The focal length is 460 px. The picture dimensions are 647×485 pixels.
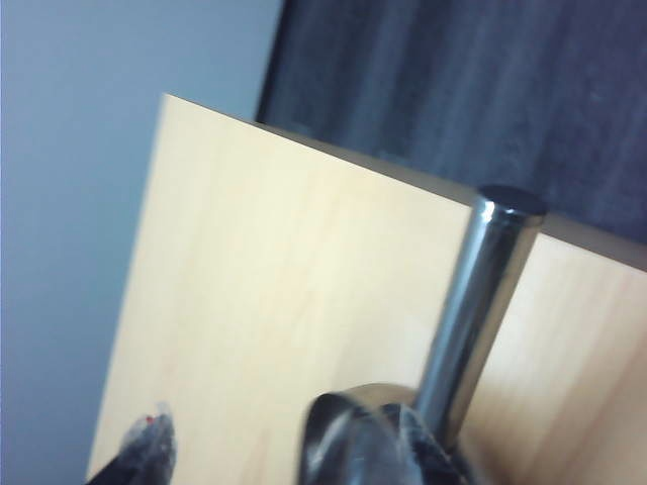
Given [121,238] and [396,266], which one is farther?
[121,238]

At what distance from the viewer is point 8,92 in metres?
1.33

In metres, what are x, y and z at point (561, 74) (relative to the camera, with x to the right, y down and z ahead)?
(0.520, -0.374, 1.034)

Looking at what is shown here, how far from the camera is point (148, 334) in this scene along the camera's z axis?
55.6cm

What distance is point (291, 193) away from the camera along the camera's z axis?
1.131ft

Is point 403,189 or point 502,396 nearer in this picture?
point 502,396

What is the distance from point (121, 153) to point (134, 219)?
0.786 ft

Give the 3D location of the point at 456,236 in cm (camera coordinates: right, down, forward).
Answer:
(6.3, -0.2, 22.9)

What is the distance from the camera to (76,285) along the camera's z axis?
1.61m

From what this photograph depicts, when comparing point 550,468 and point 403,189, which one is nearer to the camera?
point 550,468

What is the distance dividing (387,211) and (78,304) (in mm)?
1663

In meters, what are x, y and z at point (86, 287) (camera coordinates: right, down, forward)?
(-0.855, 0.164, 1.628)

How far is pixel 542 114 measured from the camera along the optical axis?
1.06 metres

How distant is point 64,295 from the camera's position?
1592 mm

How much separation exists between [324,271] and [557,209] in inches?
34.44

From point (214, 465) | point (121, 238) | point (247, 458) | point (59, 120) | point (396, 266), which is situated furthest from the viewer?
point (121, 238)

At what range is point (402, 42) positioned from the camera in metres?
1.41

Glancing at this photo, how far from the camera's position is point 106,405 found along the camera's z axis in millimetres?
658

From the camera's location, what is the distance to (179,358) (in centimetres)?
47.7

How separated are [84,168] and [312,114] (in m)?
0.80

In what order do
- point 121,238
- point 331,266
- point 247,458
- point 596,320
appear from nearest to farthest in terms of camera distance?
point 596,320, point 331,266, point 247,458, point 121,238

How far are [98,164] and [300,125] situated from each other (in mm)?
725

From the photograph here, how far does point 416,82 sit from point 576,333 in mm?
1284
